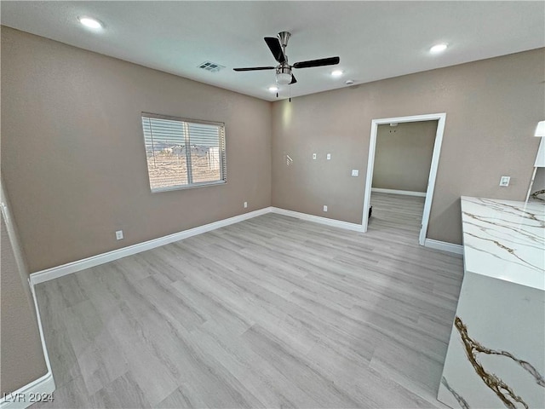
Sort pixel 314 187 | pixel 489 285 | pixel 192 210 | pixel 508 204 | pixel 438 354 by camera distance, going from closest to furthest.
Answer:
pixel 489 285 < pixel 438 354 < pixel 508 204 < pixel 192 210 < pixel 314 187

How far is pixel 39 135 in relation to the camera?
2385 millimetres

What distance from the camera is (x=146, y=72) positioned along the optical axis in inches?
121

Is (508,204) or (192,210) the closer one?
(508,204)

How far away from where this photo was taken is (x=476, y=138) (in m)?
2.97

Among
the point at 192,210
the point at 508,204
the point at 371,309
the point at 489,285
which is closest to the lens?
the point at 489,285

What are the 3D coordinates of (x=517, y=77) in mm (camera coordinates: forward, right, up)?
(2625, 2980, 1550)

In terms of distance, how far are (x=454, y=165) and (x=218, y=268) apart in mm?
3686

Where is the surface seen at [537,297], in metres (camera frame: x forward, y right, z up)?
(1.01, 1.25, -0.44)

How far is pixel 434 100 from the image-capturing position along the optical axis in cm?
320

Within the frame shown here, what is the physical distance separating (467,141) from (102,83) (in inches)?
195

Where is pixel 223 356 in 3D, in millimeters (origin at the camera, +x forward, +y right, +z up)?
(1632, -371, -1150)

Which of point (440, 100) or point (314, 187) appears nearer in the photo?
point (440, 100)

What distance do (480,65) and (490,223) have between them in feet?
7.51

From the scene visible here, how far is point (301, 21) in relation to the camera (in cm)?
203

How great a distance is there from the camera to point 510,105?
2709mm

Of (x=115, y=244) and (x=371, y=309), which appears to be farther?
(x=115, y=244)

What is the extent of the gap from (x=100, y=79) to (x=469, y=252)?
412cm

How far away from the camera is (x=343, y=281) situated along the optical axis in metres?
2.59

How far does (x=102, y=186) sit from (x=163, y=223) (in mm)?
1007

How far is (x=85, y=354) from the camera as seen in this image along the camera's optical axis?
1639 mm

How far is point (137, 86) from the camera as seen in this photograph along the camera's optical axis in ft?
9.92

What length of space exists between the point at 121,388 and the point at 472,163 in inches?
177
